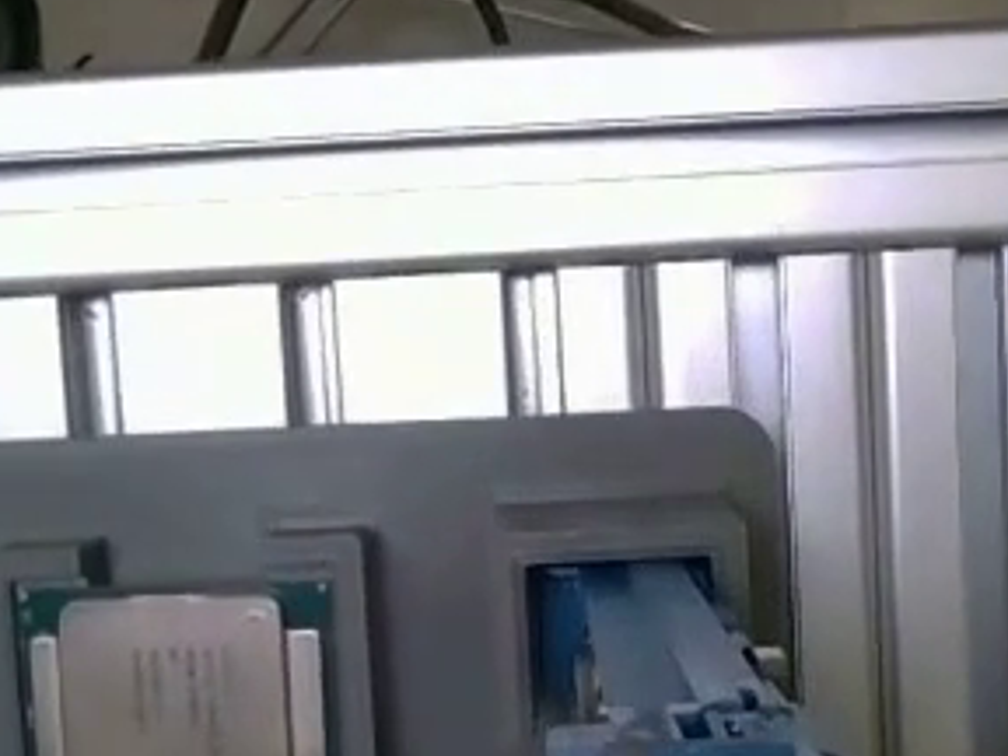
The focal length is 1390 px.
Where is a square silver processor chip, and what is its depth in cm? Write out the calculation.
Pixel: (173, 677)
Opposite edges: (61, 726), (284, 713)
Size in the image = √((284 - 61)² + (726 - 713)²) = 223 px
Real size ≈ 3.8 cm
Depth = focal length × real size / size in the image = 1390 × 3.8 / 223 = 23.7 cm
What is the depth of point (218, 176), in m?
0.24
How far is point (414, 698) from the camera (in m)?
0.24
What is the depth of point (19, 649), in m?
0.23
